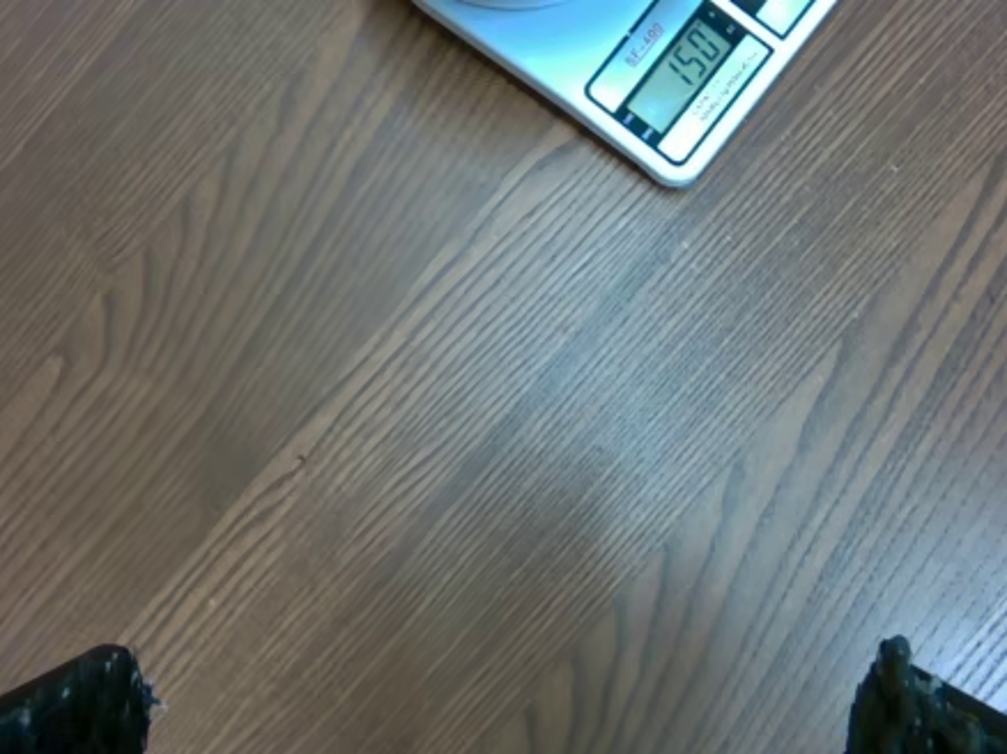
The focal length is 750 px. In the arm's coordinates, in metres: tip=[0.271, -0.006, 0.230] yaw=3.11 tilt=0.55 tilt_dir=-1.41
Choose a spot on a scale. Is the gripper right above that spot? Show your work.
Scale: pixel (656, 67)
Going straight down, the gripper lands at: (564, 537)
Offset right in the image ≈ 0.041 m
Offset up in the image ≈ 0.207 m
Image right, in the arm's axes = (cos(yaw), sin(yaw)) = (cos(3.11), sin(3.11)) = (-1.000, 0.032)
Image up, in the arm's axes = (-sin(yaw), cos(yaw)) = (-0.032, -1.000)
Move = offset right × image right + offset up × image up = 0.041 × (-1.000, 0.032) + 0.207 × (-0.032, -1.000) = (-0.048, -0.206) m
Goal = tip + move = (0.271, -0.006) + (-0.048, -0.206) = (0.223, -0.212) m
Distance to move = √((-0.048)² + (-0.206)²) = 0.212 m
Lined up (within 0.02 m)? 0.212 ≥ 0.02, so no
